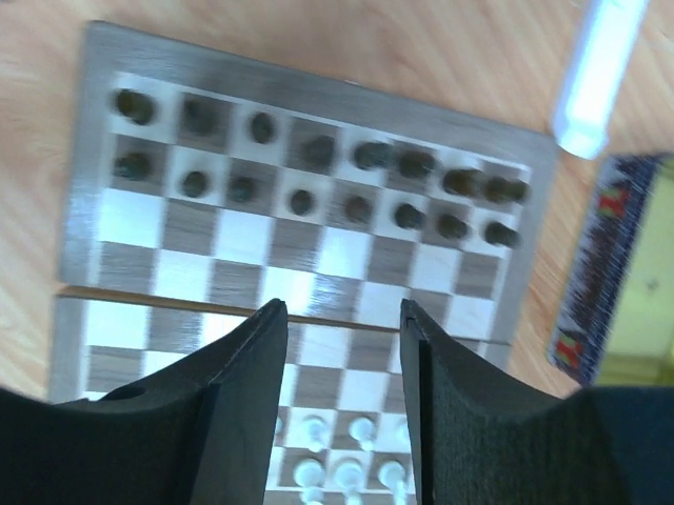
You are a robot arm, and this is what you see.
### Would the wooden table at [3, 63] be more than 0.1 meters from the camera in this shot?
yep

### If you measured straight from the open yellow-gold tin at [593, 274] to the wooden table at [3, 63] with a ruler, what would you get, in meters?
around 0.387 meters

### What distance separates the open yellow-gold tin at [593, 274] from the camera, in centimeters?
around 30.6 centimeters

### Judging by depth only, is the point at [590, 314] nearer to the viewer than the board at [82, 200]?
nope

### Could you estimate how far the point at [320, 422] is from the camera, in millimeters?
around 304 millimeters

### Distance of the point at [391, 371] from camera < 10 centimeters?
nope

